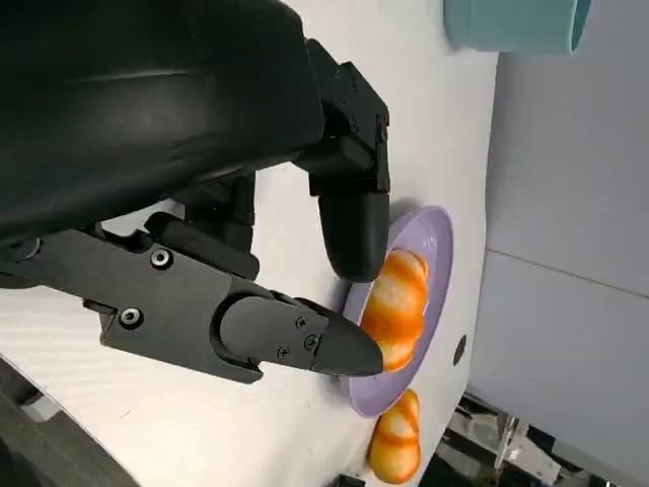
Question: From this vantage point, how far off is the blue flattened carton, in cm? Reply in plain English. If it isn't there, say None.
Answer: None

Question: What is the distance between the camera and point column 588, row 237, in cm? Reply in plain English.
Answer: Point column 588, row 237 sits about 51.9 cm away.

Question: Point to the cup, then give the depth in cm. If it isn't there, say None.
Answer: column 512, row 22, 28.7 cm

Question: Camera distance of point column 314, row 450, in cm? Reply in plain English.
Answer: 34.0 cm or so.

